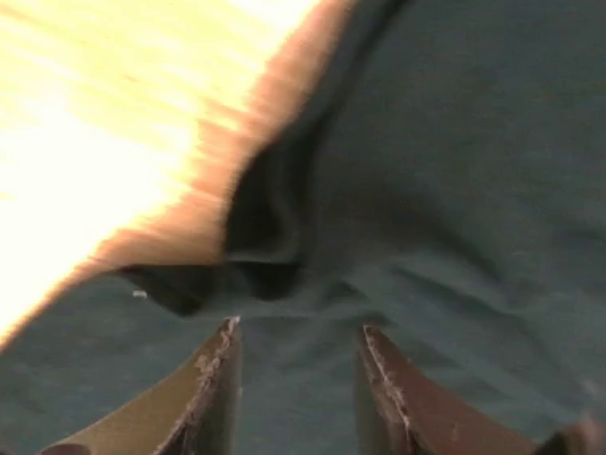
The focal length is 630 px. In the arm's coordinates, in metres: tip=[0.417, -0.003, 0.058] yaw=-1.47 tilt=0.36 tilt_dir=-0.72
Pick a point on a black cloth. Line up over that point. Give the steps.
Black cloth: at (498, 187)
Spot straight below the gripper: (264, 240)
Error right in the picture: about 0.074 m
Error up in the picture: about 0.006 m
Picture right, in the arm's axes = (cos(yaw), sin(yaw)) = (cos(-1.47), sin(-1.47)) = (0.101, -0.995)
Picture up, in the arm's axes = (-sin(yaw), cos(yaw)) = (0.995, 0.101)
Move = error right * picture right + error up * picture up = 0.074 * (0.101, -0.995) + 0.006 * (0.995, 0.101) = (0.013, -0.073) m
Goal = tip + move = (0.417, -0.003) + (0.013, -0.073) = (0.430, -0.076) m
Length of the move = sqrt(0.013^2 + (-0.073)^2) = 0.074 m
Already lined up (within 0.02 m)? 0.074 >= 0.02, so no
